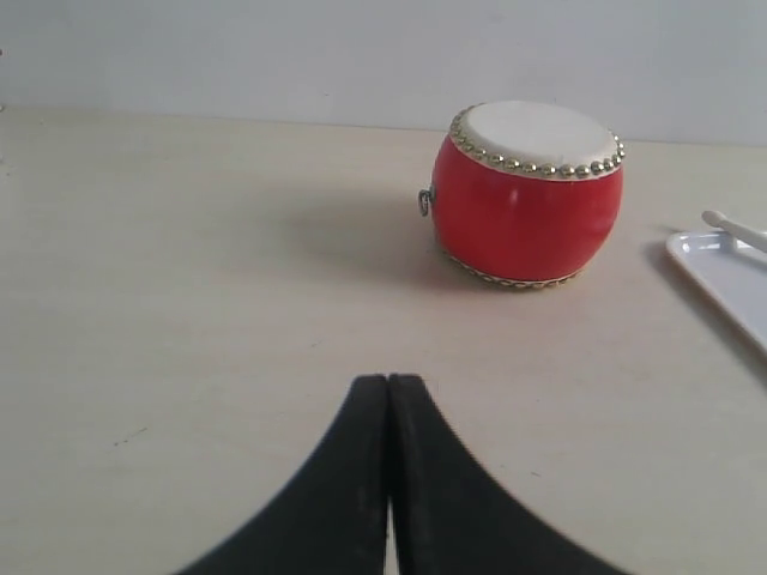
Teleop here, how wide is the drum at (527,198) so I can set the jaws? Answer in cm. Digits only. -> 13.4
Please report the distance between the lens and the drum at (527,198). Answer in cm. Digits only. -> 38.4
